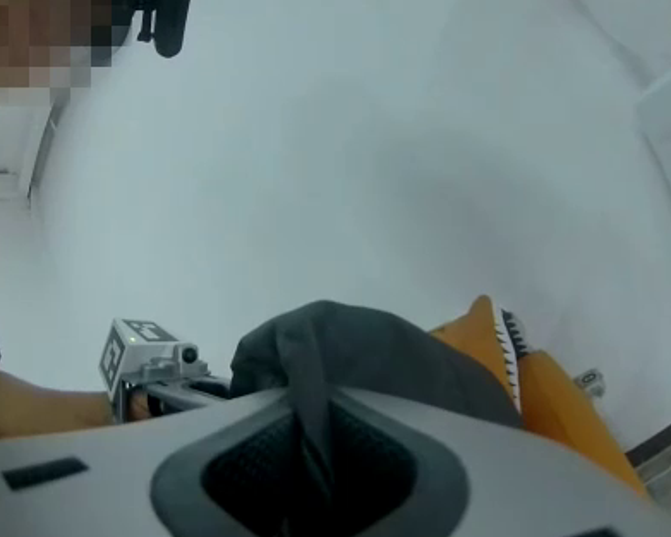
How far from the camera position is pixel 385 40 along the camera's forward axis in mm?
435

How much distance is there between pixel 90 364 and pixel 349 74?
74.38 inches

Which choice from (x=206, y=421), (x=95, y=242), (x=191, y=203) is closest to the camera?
(x=206, y=421)

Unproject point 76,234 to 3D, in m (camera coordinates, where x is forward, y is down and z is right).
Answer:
(1.019, -0.180, -1.411)

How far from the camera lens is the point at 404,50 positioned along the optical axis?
428 millimetres

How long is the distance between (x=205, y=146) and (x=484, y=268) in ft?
2.460

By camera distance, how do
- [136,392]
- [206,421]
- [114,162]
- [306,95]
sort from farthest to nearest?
[114,162] → [306,95] → [136,392] → [206,421]

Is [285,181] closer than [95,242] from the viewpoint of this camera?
Yes

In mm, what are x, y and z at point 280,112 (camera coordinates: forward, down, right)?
(541, -368, -125)

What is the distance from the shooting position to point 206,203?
654 mm

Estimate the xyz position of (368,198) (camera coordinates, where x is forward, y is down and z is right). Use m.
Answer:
(0.507, -0.141, 0.067)

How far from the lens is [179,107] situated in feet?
2.120

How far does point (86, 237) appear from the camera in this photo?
3.170 feet

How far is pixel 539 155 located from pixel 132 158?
1200mm

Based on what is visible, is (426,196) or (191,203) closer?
(426,196)

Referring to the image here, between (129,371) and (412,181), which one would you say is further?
(412,181)

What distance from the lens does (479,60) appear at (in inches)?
15.07

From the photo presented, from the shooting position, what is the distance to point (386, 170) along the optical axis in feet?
1.594

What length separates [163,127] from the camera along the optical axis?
2.231 ft

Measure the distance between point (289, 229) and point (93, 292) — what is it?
1206 millimetres

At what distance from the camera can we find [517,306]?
43.9 cm

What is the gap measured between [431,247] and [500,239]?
0.419 feet

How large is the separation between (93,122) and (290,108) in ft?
3.851
